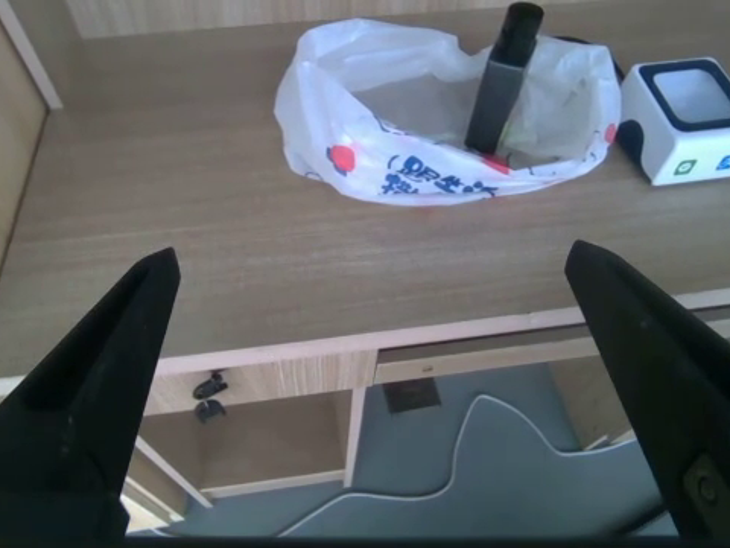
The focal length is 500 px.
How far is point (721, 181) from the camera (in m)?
0.490
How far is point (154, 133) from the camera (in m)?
0.521
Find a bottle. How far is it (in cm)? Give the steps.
Position in the image: (504, 76)
Endpoints: (484, 71), (523, 84)
Size in pixels = sqrt((523 - 484)^2 + (84 - 71)^2) = 41 px
True size: about 3.6 cm
Depth = focal length * true size / size in pixels = 500 * 3.6 / 41 = 43.9 cm
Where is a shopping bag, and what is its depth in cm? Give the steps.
Position in the image: (339, 137)
Endpoints: (276, 102), (615, 135)
Size in pixels = sqrt((615 - 276)^2 + (135 - 102)^2) = 341 px
True size: about 30.3 cm
Depth = focal length * true size / size in pixels = 500 * 30.3 / 341 = 44.4 cm
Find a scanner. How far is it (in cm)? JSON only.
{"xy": [697, 117], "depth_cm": 45.6}
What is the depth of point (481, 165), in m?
0.390
